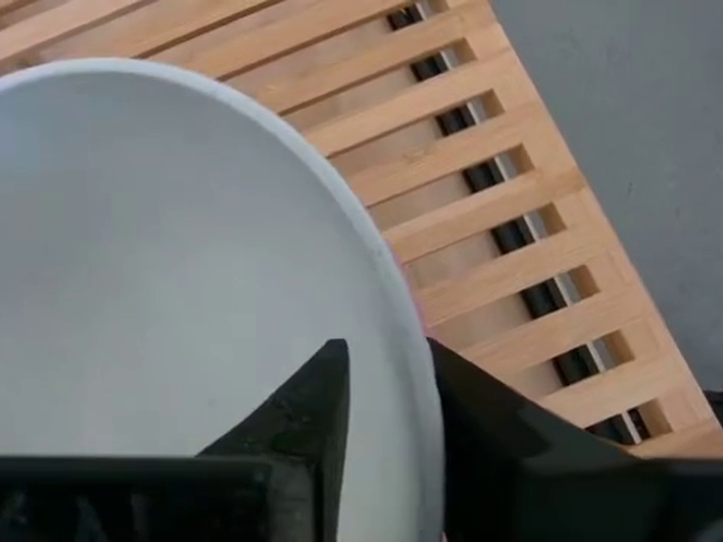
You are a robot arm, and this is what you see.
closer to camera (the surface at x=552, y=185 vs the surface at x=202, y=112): The surface at x=202, y=112.
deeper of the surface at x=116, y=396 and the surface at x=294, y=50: The surface at x=294, y=50.
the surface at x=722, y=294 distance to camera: 1.203 m.
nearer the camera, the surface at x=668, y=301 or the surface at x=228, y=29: The surface at x=228, y=29.
